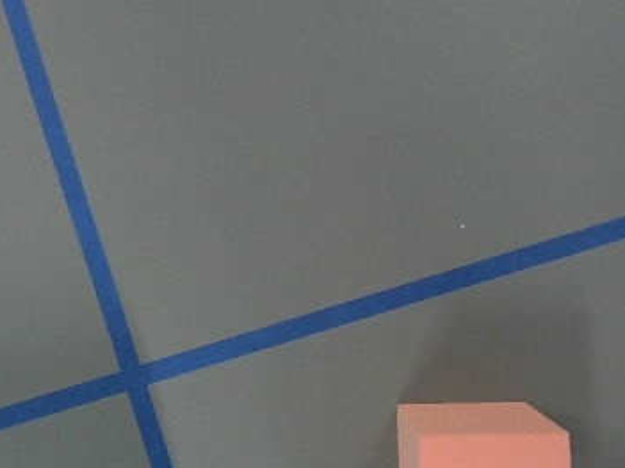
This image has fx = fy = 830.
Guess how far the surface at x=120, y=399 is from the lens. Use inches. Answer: 15.1 inches
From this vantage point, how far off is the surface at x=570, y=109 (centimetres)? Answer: 39.3 centimetres
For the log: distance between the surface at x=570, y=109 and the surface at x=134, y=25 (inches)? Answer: 8.1 inches
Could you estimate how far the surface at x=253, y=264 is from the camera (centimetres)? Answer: 38.6 centimetres
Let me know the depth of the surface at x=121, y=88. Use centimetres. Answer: 38.1 centimetres
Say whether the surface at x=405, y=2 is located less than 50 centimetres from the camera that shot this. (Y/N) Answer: Y
